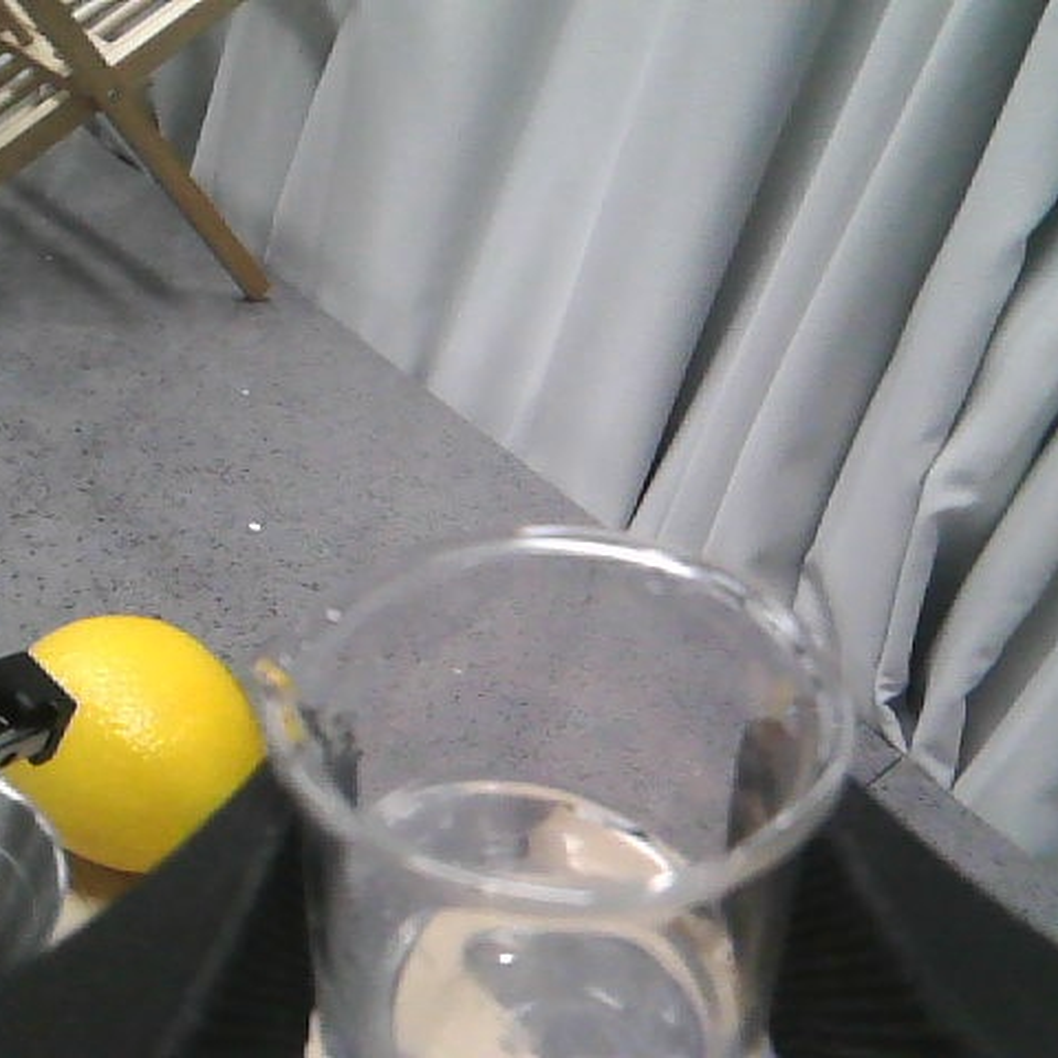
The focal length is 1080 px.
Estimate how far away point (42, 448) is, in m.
0.526
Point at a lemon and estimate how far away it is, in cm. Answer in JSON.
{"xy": [159, 743], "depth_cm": 29.4}
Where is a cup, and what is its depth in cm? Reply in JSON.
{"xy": [560, 748], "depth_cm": 12.5}
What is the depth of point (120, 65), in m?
0.597
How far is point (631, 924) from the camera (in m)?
0.086
